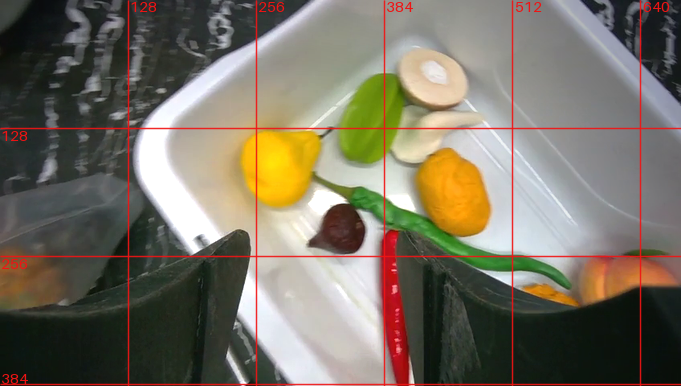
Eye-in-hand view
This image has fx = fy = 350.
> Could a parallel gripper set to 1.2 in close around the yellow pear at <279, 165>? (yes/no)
No.
